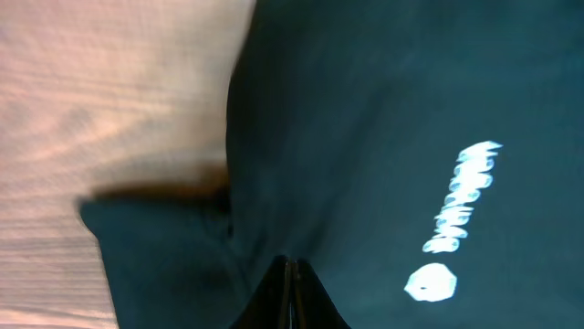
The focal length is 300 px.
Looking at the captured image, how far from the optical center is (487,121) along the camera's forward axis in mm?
152

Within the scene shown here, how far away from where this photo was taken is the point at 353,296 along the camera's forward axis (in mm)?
177

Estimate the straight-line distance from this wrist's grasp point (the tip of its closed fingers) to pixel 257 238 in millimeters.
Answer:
73

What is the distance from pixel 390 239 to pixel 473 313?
0.078 meters

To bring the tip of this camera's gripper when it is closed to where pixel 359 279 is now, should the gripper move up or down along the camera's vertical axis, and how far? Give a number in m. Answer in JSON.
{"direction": "down", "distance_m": 0.033}

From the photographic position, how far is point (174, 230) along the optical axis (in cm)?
16.3

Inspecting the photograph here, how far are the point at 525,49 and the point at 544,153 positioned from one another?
57 millimetres

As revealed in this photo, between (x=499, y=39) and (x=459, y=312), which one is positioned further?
(x=459, y=312)

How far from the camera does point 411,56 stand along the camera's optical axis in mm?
142

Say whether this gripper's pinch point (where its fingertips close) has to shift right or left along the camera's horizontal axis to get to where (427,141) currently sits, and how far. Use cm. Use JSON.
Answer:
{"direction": "right", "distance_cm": 7.1}

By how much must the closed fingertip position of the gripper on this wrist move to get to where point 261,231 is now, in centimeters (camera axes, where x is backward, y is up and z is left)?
(-6.9, -0.3, 1.7)

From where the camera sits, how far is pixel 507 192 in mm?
163

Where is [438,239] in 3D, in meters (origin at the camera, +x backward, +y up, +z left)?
(-0.169, -0.043, -0.083)

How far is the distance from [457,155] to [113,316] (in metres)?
0.221

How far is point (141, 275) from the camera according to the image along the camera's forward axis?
169mm

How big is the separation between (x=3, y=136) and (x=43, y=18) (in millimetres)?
62

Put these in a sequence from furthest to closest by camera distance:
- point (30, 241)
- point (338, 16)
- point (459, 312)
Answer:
point (459, 312)
point (30, 241)
point (338, 16)

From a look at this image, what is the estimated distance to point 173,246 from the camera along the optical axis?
6.50 inches

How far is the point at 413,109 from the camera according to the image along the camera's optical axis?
14.9 cm

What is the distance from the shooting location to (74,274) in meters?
0.170

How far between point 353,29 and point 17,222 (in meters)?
0.203

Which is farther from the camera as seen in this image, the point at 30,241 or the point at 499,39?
the point at 30,241

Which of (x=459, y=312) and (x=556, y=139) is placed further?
(x=459, y=312)

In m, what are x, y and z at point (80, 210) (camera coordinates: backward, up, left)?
(-0.158, -0.024, 0.115)

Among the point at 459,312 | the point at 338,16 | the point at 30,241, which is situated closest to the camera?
the point at 338,16

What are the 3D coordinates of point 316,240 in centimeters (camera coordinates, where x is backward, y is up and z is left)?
(-16.6, -4.2, -1.3)

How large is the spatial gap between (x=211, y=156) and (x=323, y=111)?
0.202 ft
